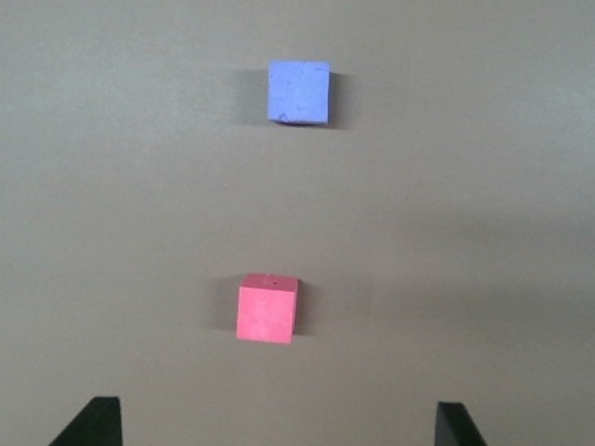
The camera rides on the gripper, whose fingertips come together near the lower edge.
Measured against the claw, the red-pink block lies left.
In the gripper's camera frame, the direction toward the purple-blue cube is up.
